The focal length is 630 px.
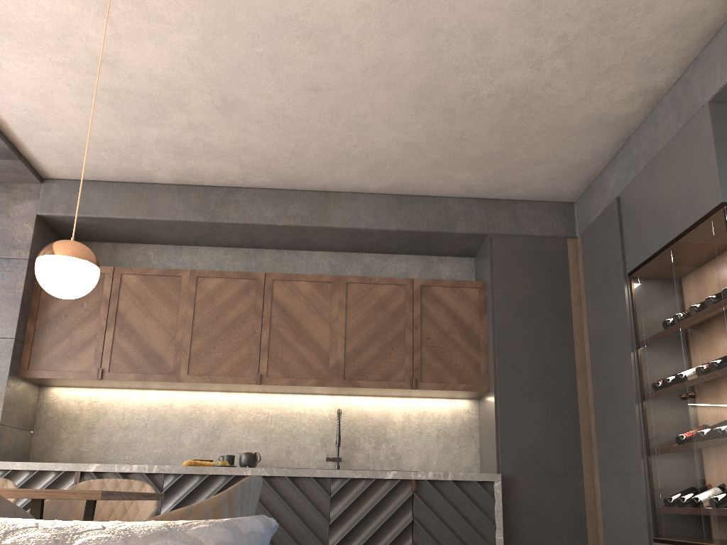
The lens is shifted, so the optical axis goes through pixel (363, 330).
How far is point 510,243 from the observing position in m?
4.78

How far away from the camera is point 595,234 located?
4475mm

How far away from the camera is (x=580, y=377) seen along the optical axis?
453 centimetres

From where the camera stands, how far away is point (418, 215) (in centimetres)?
482

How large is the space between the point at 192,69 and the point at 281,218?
4.69 ft

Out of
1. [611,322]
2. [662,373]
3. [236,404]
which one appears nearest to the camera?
[662,373]

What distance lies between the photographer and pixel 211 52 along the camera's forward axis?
11.0 feet

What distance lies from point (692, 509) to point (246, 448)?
301cm

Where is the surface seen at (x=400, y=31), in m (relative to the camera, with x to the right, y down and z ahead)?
(0.19, -1.51, 3.18)

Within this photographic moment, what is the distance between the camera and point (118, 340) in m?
4.58

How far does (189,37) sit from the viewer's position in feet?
10.7

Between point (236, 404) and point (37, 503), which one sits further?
point (236, 404)

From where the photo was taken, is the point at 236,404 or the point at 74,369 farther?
the point at 236,404

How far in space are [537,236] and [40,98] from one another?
3.52m

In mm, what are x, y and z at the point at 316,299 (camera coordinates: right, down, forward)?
(-352, -228, 4744)

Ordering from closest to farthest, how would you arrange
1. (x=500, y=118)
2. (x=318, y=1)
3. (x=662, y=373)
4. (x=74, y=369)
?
1. (x=318, y=1)
2. (x=662, y=373)
3. (x=500, y=118)
4. (x=74, y=369)

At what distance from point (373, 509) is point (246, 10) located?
301 centimetres

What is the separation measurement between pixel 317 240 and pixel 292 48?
1852mm

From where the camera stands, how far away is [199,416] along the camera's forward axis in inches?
189

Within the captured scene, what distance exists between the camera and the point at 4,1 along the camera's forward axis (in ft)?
9.98

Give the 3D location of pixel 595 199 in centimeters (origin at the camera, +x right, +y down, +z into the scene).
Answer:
(168, -95, 455)

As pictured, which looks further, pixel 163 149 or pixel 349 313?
pixel 349 313

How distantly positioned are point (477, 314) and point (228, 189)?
6.98ft
